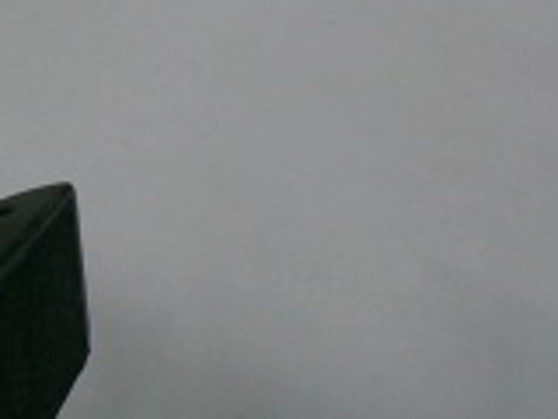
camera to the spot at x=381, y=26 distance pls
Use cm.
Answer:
~20.9 cm
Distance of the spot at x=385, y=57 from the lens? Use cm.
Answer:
~20.1 cm
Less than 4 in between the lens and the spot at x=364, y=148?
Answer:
No
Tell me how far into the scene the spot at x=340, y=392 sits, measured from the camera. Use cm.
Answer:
~13.9 cm
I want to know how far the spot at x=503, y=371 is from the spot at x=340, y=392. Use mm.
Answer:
~33 mm
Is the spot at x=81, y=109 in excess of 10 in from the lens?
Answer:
No
